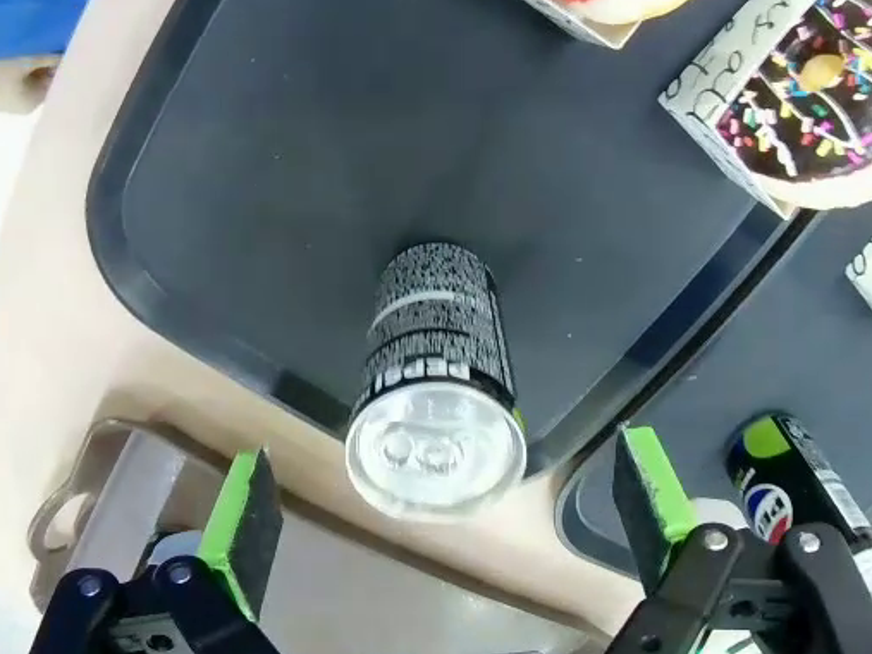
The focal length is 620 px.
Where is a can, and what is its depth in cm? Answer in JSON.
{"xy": [436, 379], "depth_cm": 16.1}
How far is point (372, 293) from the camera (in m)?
0.28
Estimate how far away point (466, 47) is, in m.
0.23
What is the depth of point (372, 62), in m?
0.23
